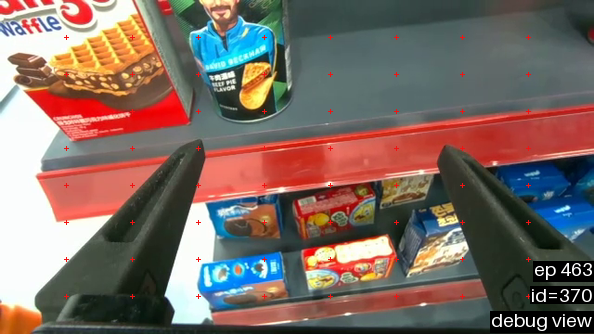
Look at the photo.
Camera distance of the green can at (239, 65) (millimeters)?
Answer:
202
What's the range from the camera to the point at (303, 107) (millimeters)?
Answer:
239
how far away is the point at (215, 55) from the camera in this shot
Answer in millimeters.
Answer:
197
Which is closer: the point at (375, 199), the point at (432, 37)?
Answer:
point at (432, 37)
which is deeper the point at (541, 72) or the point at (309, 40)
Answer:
point at (309, 40)
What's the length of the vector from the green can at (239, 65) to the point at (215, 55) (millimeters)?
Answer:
16
